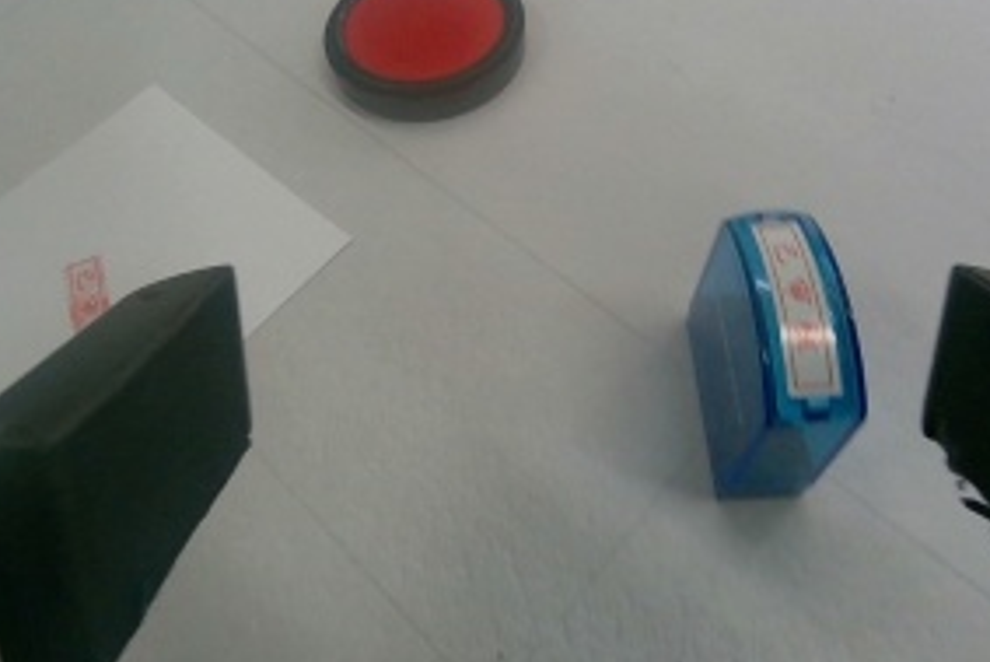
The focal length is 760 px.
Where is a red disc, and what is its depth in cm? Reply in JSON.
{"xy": [421, 29], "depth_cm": 25.9}
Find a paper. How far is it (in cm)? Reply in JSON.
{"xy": [155, 204], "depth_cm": 24.3}
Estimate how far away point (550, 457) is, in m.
0.192
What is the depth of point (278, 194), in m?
0.242
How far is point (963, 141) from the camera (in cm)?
23.3
